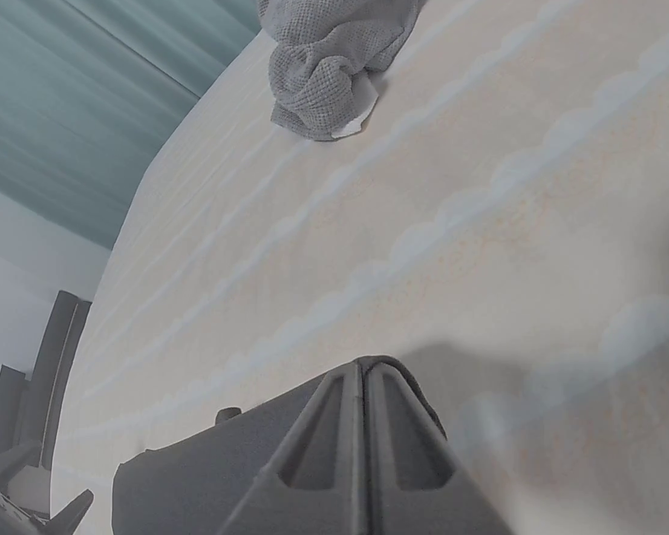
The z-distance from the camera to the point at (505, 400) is 0.092 m.
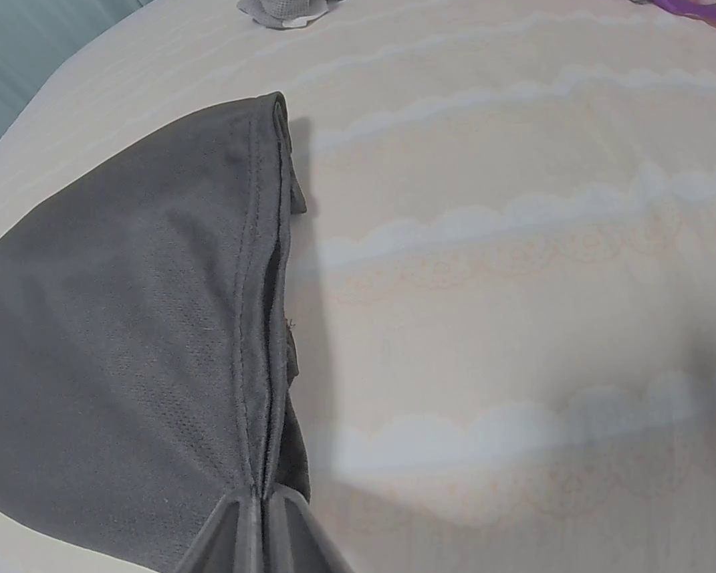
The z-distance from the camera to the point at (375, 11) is 0.260 m.
